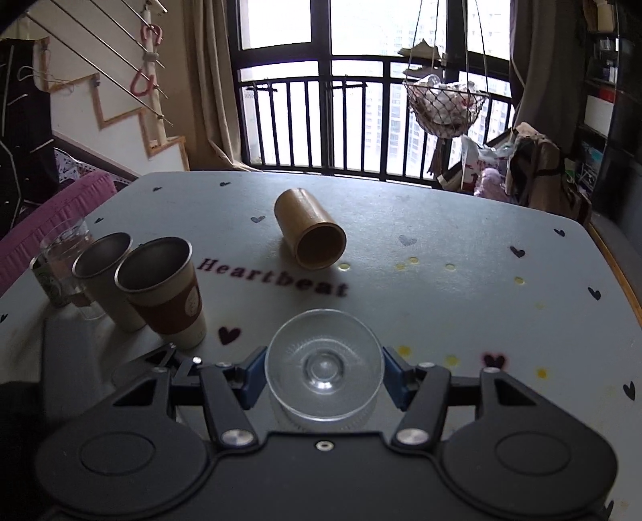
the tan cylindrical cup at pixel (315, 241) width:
6.4 centimeters
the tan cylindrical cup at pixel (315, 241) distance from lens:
38.2 centimeters
